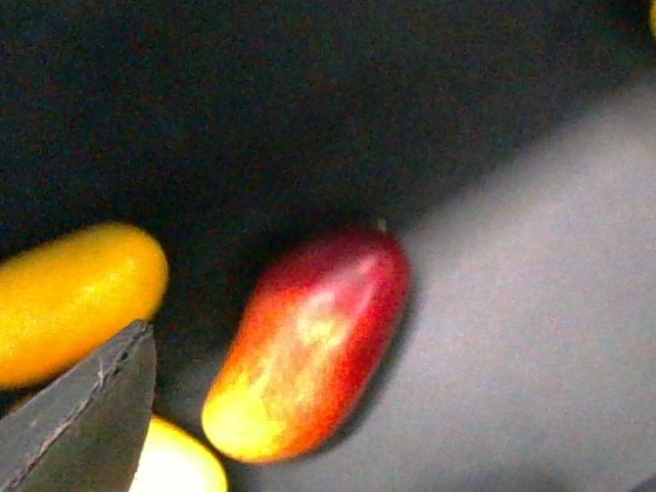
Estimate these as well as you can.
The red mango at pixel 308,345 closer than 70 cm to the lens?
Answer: yes
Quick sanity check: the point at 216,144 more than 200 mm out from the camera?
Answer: yes
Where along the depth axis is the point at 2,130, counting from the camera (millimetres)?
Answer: roughly 396 mm
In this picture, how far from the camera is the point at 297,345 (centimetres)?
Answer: roughly 27.8 cm
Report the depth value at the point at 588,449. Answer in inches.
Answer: roughly 11.5 in
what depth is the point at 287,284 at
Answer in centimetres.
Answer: roughly 28.9 cm
